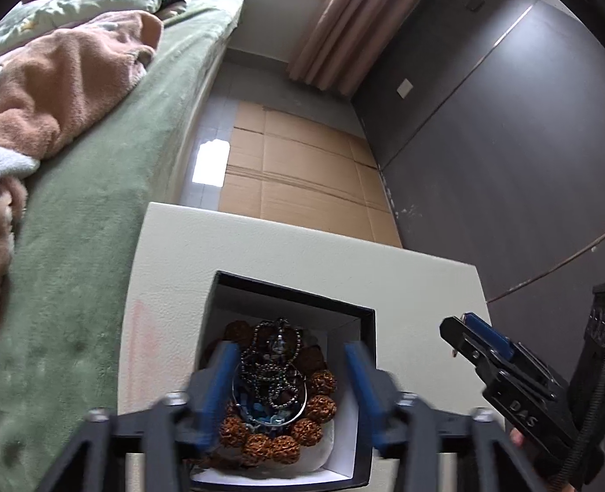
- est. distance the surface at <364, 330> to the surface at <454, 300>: 0.206 meters
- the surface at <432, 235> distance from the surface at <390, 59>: 1.041 meters
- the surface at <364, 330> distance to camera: 0.165 meters
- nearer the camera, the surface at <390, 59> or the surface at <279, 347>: the surface at <279, 347>
